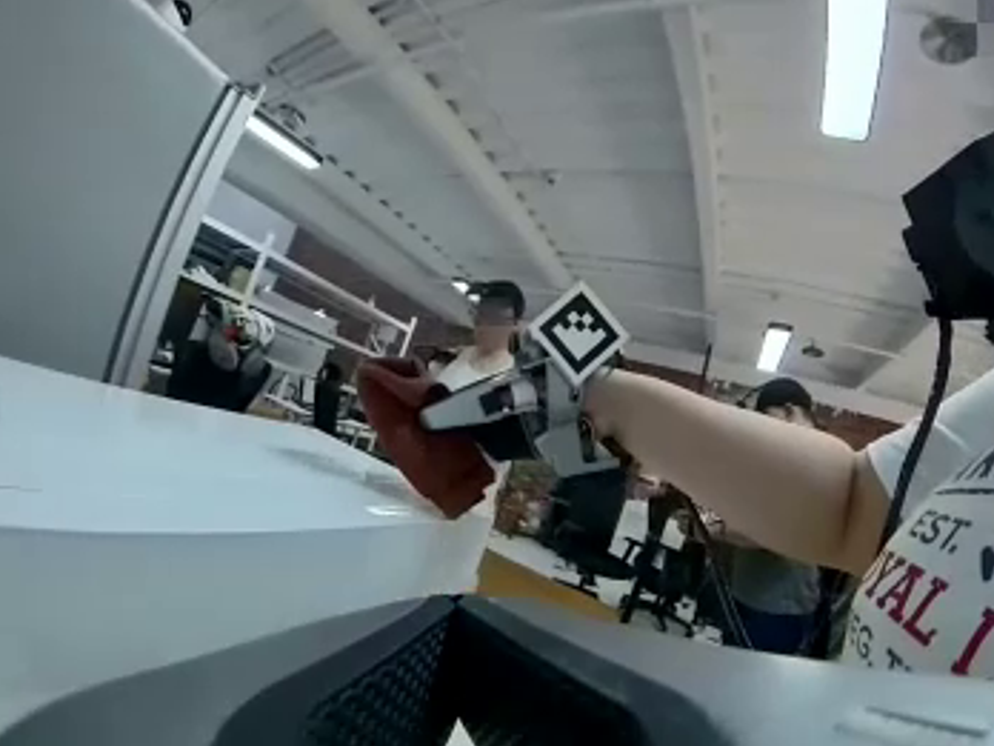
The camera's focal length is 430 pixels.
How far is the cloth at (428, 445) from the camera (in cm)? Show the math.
Real size ≈ 15.3 cm
Opposite edges: (381, 362), (467, 511)
Apparent size = √((467 - 381)² + (511 - 362)²) = 172 px
Distance = focal length · real size / apparent size = 430 · 15.3 / 172 = 38.2 cm
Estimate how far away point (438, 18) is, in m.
1.748
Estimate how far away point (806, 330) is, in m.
3.340
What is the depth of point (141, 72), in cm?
44.3
